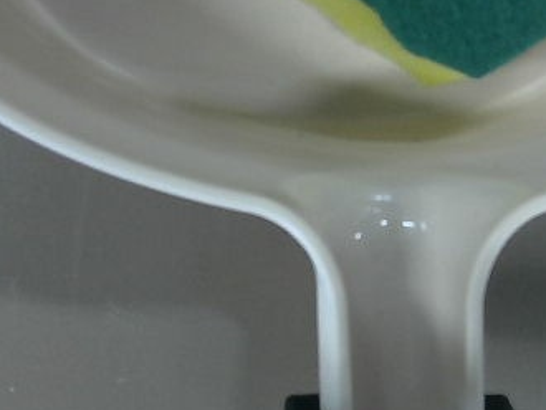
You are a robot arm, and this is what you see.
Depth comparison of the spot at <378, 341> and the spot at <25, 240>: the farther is the spot at <25, 240>.
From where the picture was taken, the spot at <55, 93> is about 16 cm away.
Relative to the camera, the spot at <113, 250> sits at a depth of 20 cm.
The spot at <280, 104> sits 19 cm from the camera.
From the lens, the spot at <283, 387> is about 21 cm away.
